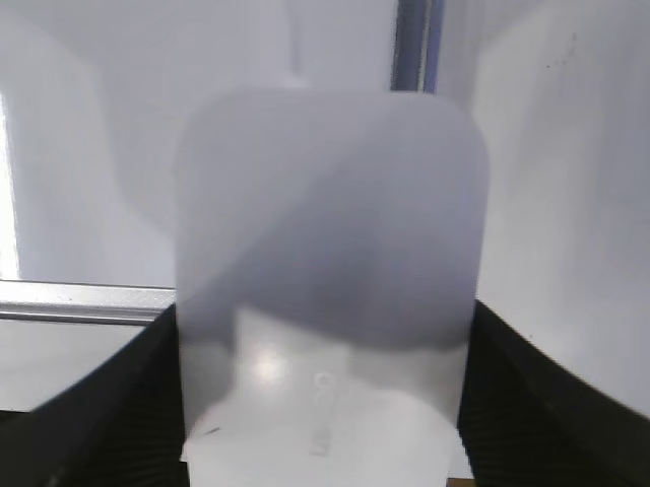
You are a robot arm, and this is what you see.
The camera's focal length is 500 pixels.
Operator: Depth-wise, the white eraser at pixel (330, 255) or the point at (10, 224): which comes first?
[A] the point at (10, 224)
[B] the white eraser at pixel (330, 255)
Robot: [B]
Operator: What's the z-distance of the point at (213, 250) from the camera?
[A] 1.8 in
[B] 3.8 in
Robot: [B]
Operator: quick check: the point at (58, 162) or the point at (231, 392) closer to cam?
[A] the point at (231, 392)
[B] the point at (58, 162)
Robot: [A]
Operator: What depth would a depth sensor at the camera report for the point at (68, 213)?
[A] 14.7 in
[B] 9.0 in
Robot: [B]
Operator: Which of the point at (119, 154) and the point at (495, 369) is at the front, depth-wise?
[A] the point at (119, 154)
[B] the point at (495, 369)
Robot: [B]
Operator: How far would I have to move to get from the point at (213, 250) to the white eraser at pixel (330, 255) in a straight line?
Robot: 0.9 in.
